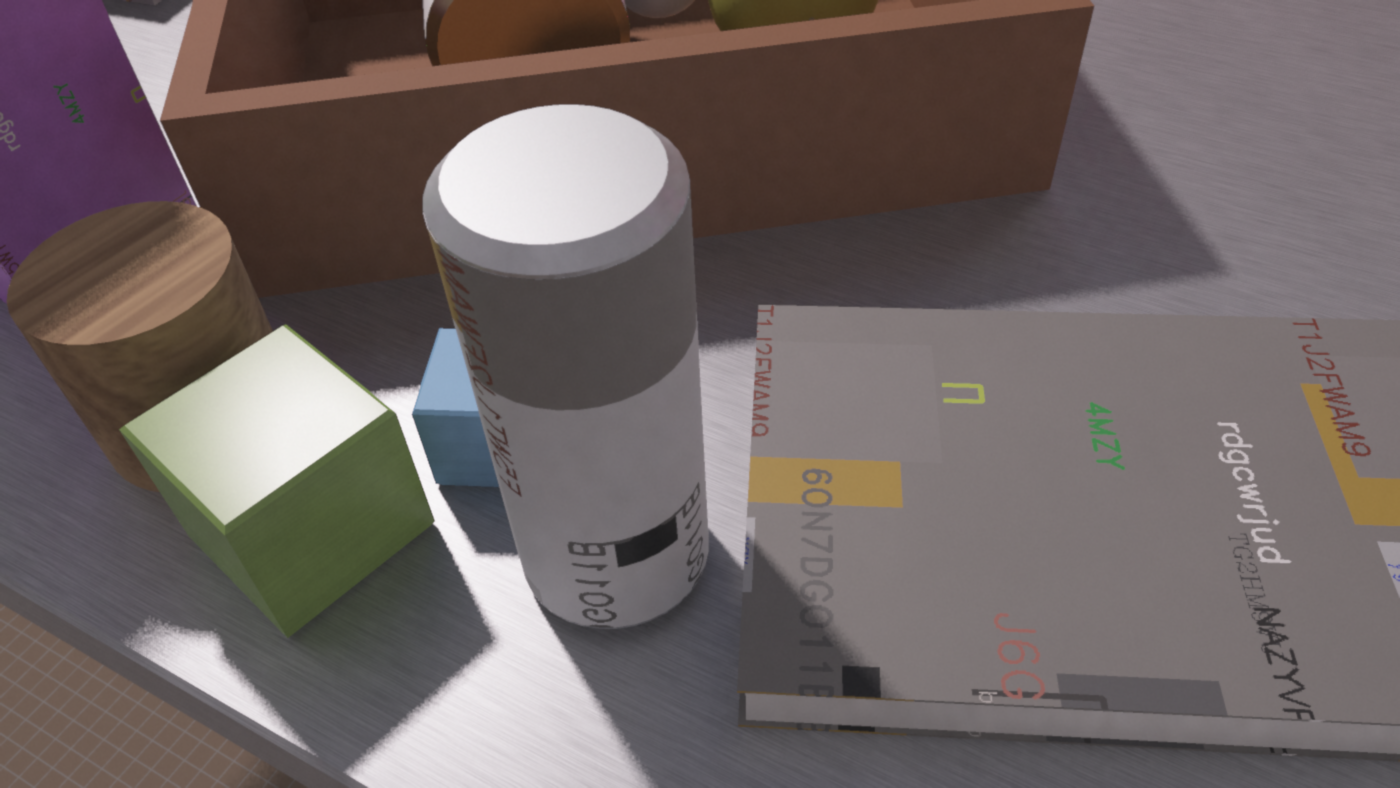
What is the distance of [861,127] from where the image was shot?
0.387 metres

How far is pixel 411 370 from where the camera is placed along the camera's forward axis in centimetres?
37.1

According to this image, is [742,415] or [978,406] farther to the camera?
[742,415]

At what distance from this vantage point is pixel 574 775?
0.275 meters

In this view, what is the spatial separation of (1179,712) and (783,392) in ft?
0.444

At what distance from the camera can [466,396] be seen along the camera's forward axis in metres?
0.315

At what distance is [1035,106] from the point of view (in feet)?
1.289

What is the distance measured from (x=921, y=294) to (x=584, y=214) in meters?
0.202

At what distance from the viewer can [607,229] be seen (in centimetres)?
20.6

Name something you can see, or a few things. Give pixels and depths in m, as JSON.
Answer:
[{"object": "book", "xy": [1075, 529], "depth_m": 0.295}, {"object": "cylinder", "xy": [134, 313], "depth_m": 0.299}]

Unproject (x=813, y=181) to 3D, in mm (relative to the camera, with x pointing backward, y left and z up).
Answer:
(-401, -41, 76)

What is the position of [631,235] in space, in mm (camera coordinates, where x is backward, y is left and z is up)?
(-208, 13, 30)

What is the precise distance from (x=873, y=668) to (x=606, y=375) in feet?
0.338

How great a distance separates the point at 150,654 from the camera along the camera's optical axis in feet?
0.991

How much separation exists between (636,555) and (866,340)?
11.3 centimetres

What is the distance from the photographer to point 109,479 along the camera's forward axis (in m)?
0.344

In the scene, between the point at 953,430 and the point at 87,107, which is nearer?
the point at 953,430

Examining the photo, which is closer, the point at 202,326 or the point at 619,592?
the point at 619,592
